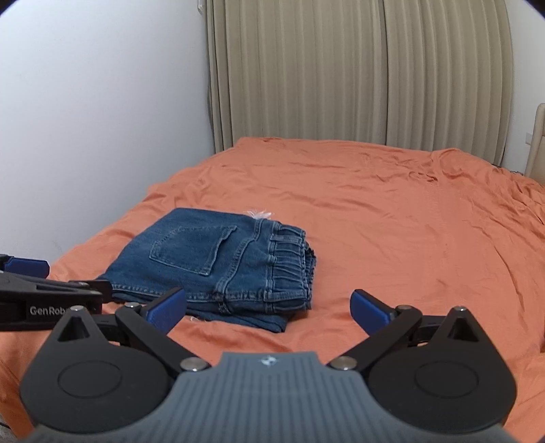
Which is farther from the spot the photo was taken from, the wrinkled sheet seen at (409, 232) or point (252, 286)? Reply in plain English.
Comparing how far the wrinkled sheet seen at (409, 232) and point (252, 286) are from the camera, the farther is the wrinkled sheet seen at (409, 232).
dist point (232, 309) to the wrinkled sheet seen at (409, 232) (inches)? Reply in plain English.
The actual distance between point (232, 309) and the wrinkled sheet seen at (409, 232) is close to 16.7 inches.
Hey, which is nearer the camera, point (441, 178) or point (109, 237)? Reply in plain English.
Between point (441, 178) and point (109, 237), the one more in the foreground is point (109, 237).
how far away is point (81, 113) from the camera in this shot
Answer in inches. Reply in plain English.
Seen from the camera, point (81, 113) lies at a depth of 29.2 inches.
